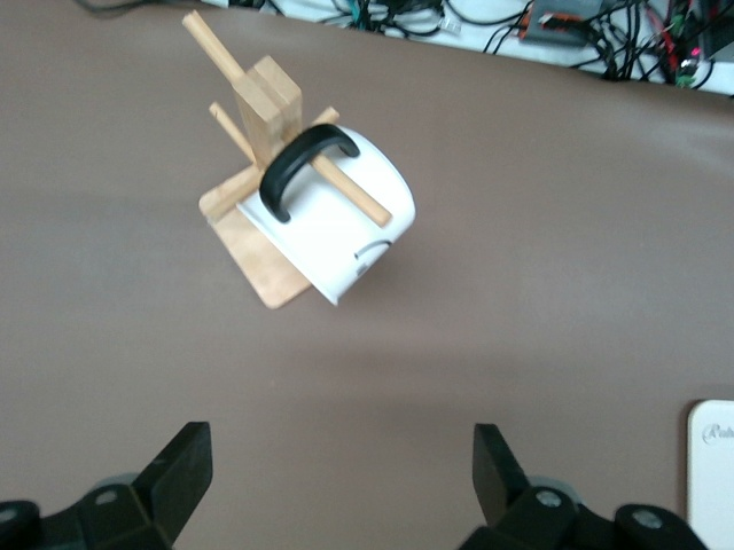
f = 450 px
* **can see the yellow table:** no
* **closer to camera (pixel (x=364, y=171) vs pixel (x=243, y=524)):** pixel (x=364, y=171)
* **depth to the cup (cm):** 27.0
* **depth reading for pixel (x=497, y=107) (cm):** 60.5
